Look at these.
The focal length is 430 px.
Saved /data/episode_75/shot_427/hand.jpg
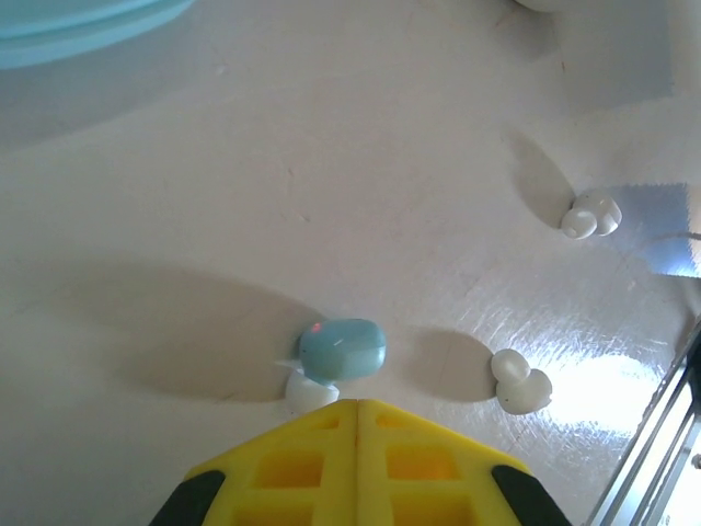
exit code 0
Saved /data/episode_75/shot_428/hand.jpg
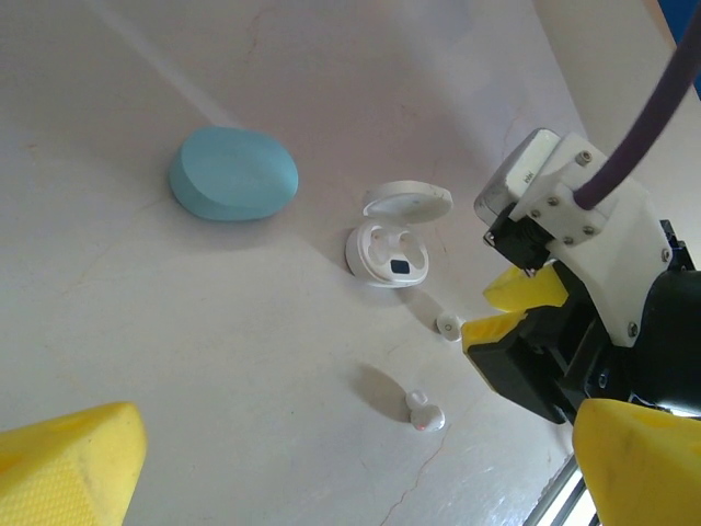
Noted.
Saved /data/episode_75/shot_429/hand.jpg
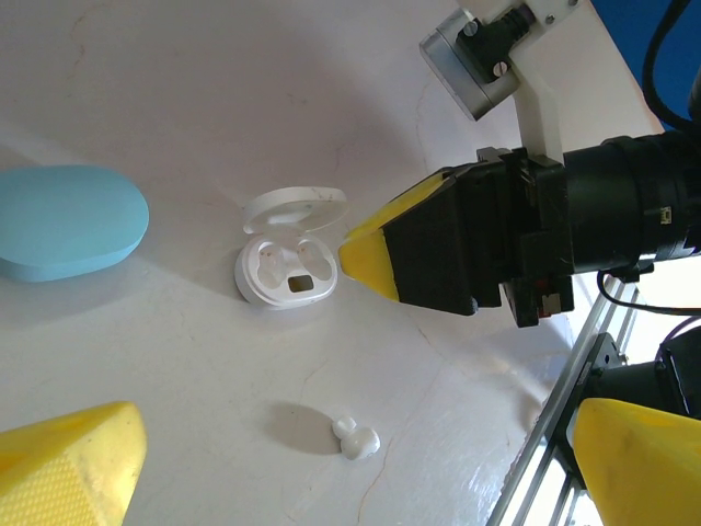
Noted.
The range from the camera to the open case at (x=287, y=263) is 227 mm.
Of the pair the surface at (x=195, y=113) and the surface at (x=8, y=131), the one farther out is the surface at (x=195, y=113).
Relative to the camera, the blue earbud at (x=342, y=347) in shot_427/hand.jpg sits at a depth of 97 mm.
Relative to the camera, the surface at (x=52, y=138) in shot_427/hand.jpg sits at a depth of 73 mm.
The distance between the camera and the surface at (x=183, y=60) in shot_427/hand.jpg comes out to 85 mm.
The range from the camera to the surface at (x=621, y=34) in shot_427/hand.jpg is 197 mm.
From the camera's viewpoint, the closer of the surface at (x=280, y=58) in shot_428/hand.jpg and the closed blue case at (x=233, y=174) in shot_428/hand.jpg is the closed blue case at (x=233, y=174) in shot_428/hand.jpg.
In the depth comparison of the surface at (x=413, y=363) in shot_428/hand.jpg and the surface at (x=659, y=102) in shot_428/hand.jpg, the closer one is the surface at (x=659, y=102) in shot_428/hand.jpg.
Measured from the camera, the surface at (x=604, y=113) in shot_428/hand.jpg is 663 mm away.
